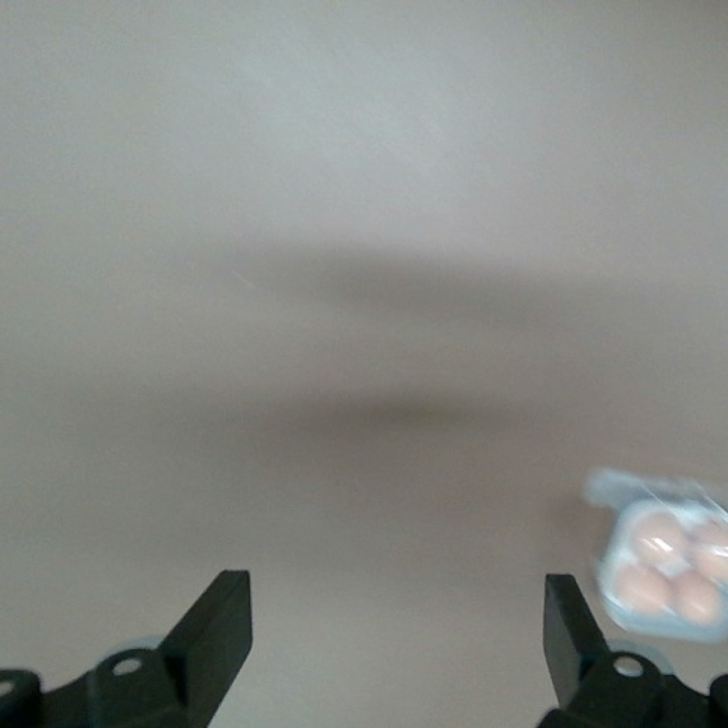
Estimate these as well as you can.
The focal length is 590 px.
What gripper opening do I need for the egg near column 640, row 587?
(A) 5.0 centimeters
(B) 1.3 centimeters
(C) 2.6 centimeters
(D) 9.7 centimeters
(A) 5.0 centimeters

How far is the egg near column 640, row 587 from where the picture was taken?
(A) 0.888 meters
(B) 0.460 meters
(B) 0.460 meters

